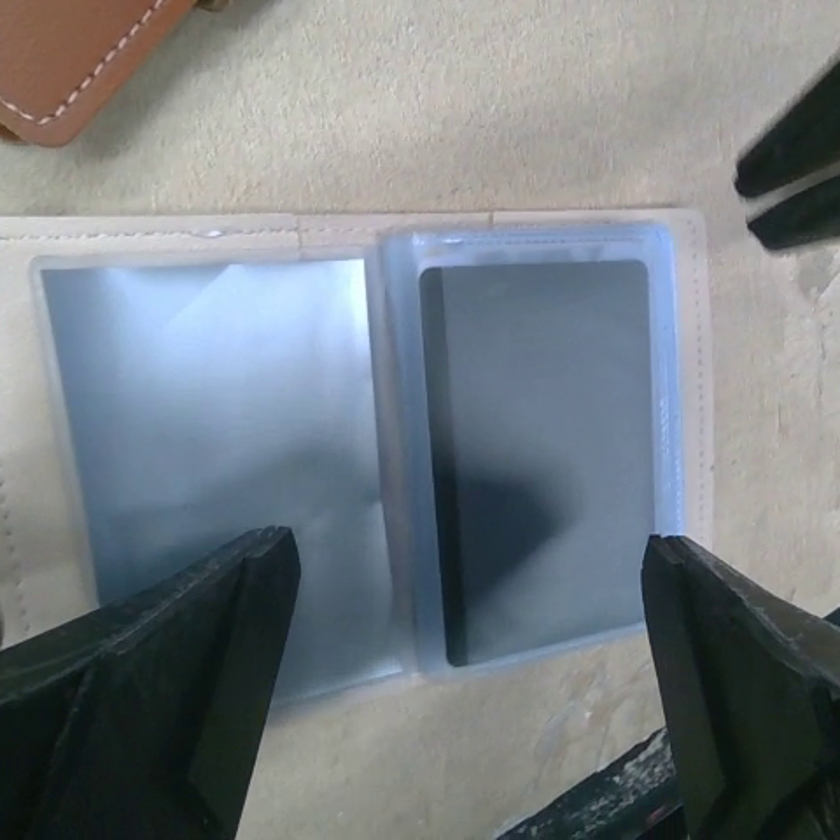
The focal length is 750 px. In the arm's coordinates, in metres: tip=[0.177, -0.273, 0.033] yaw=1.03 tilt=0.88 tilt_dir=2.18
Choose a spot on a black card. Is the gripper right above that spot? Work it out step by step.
Black card: at (539, 461)
Spot straight below the gripper: (436, 534)
Offset right in the image ≈ 0.023 m
Offset up in the image ≈ 0.015 m
Image right, in the arm's axes = (cos(yaw), sin(yaw)) = (cos(1.03), sin(1.03)) = (0.515, 0.857)
Image up, in the arm's axes = (-sin(yaw), cos(yaw)) = (-0.857, 0.515)
Move = offset right × image right + offset up × image up = 0.023 × (0.515, 0.857) + 0.015 × (-0.857, 0.515) = (-0.001, 0.027) m
Goal = tip + move = (0.177, -0.273) + (-0.001, 0.027) = (0.176, -0.246) m
Distance to move = √((-0.001)² + 0.027²) = 0.027 m
Lined up (within 0.02 m)? 0.027 ≥ 0.02, so no
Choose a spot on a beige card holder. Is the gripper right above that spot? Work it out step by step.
Beige card holder: at (322, 245)
Spot straight below the gripper: (436, 534)
Offset right in the image ≈ -0.024 m
Offset up in the image ≈ 0.061 m
Image right, in the arm's axes = (cos(yaw), sin(yaw)) = (cos(1.03), sin(1.03)) = (0.515, 0.857)
Image up, in the arm's axes = (-sin(yaw), cos(yaw)) = (-0.857, 0.515)
Move = offset right × image right + offset up × image up = -0.024 × (0.515, 0.857) + 0.061 × (-0.857, 0.515) = (-0.065, 0.011) m
Goal = tip + move = (0.177, -0.273) + (-0.065, 0.011) = (0.112, -0.262) m
Distance to move = √((-0.065)² + 0.011²) = 0.066 m
Lined up (within 0.02 m)? 0.066 ≥ 0.02, so no
